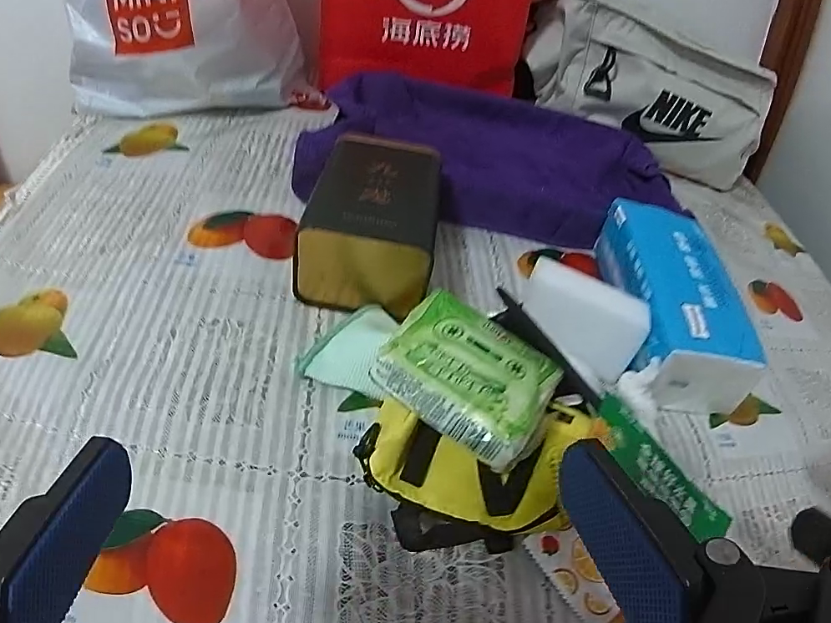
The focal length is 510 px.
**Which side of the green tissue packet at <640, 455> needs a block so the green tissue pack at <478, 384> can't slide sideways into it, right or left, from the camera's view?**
left

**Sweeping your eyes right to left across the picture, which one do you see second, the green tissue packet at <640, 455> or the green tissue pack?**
the green tissue pack

